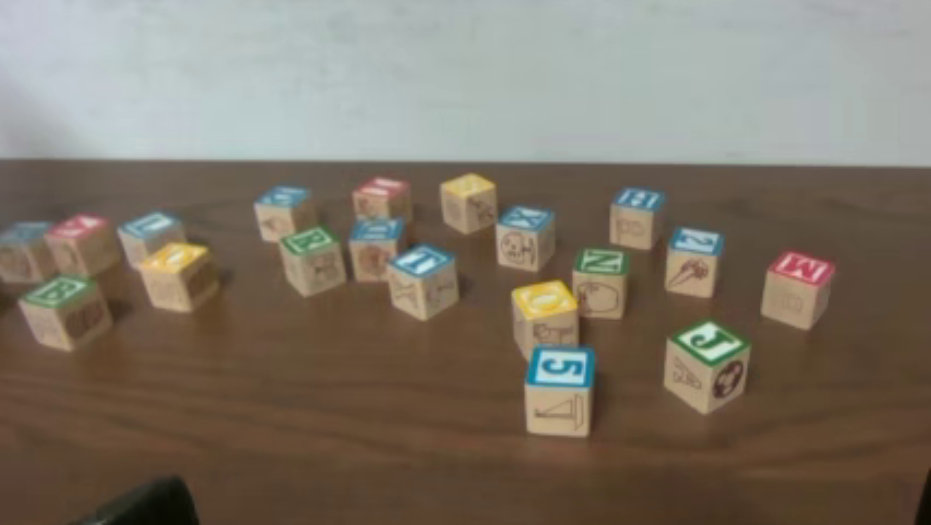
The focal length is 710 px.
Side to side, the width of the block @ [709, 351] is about 0.039 m.
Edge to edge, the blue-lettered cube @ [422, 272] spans 0.040 m.
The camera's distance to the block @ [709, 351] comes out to 0.344 m.
